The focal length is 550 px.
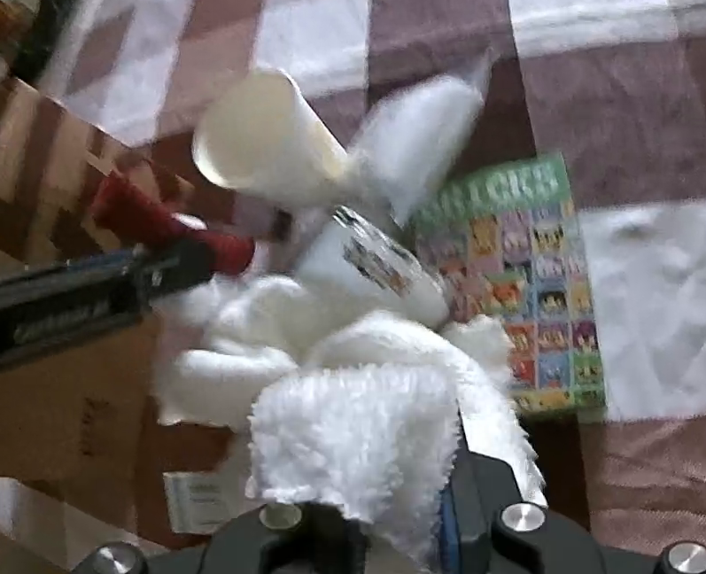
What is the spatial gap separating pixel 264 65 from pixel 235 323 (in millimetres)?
251

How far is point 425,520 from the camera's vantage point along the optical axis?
0.087 meters

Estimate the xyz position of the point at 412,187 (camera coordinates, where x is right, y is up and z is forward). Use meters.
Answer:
(0.026, 0.043, 0.234)

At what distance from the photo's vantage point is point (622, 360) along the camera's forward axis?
231mm

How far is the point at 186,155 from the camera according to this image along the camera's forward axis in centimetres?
40.7

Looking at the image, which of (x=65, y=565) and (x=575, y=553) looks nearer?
(x=575, y=553)

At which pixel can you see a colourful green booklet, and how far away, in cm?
[523,292], 21.9 cm

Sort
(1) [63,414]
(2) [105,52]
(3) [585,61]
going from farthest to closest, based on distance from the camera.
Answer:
(2) [105,52]
(1) [63,414]
(3) [585,61]

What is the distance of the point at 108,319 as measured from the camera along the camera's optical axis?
0.504 ft

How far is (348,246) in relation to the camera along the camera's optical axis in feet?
0.706

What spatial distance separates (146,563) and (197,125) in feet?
1.283

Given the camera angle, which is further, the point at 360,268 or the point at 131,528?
the point at 131,528

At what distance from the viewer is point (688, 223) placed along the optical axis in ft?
0.751

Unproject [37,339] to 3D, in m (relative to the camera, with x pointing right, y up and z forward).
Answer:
(-0.089, -0.015, 0.135)

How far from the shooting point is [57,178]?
282 millimetres

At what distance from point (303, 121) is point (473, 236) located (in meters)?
0.104

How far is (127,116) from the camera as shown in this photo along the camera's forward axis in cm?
46.8

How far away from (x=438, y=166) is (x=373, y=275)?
60mm
